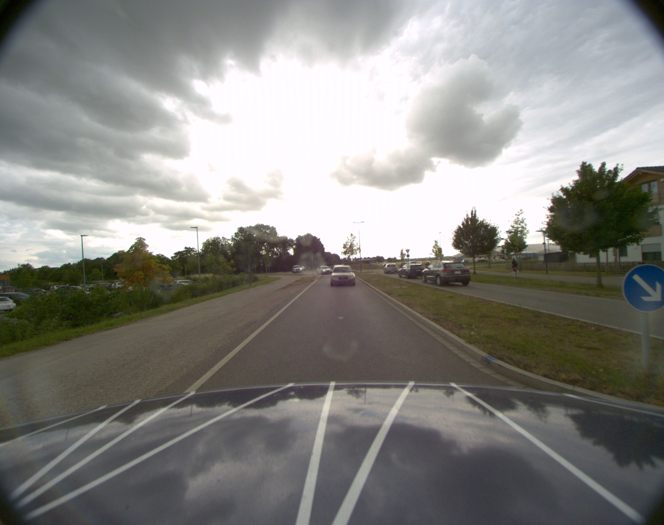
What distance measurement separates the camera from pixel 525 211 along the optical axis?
91.1 feet

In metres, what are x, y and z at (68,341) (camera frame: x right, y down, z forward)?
(-7.26, 2.08, 6.40)

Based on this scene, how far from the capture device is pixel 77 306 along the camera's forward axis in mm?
9902

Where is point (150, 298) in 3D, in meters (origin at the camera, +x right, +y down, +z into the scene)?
(-11.08, 2.04, 14.13)

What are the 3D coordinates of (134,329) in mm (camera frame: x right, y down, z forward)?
(-6537, 2125, 7673)

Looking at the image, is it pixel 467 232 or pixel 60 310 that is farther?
pixel 467 232

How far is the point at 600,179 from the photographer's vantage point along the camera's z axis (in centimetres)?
1277

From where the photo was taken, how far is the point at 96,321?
1028 centimetres

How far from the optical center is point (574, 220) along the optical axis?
41.2ft

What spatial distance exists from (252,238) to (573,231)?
71998 millimetres

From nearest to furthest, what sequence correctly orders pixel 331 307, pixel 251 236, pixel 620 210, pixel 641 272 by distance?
pixel 331 307 < pixel 620 210 < pixel 641 272 < pixel 251 236

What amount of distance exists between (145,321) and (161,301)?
6.06 metres

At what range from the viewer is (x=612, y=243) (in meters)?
12.2

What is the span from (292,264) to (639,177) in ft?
236

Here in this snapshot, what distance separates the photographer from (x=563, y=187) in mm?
14078

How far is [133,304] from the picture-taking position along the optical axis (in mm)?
13503

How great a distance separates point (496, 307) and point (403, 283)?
887 centimetres

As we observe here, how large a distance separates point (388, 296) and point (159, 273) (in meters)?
16.2

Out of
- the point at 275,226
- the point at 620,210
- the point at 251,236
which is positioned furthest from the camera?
the point at 275,226

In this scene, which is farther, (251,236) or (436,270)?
(251,236)

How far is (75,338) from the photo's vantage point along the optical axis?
6.61 meters

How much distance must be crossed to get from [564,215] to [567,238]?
1.33 meters

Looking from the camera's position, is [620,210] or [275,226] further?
[275,226]
